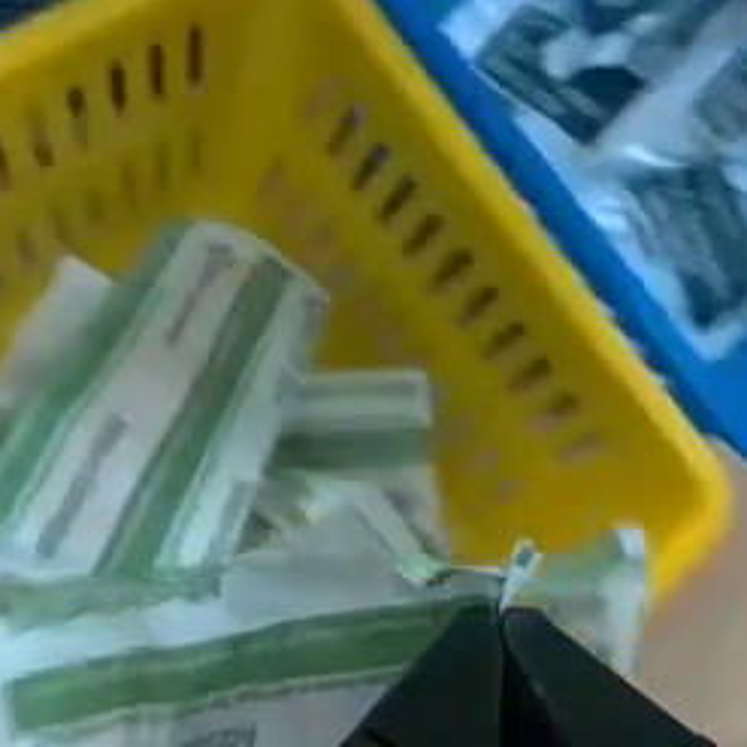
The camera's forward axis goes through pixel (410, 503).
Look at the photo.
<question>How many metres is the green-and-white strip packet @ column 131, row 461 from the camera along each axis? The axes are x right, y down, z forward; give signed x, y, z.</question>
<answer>(-0.040, -0.006, 0.141)</answer>
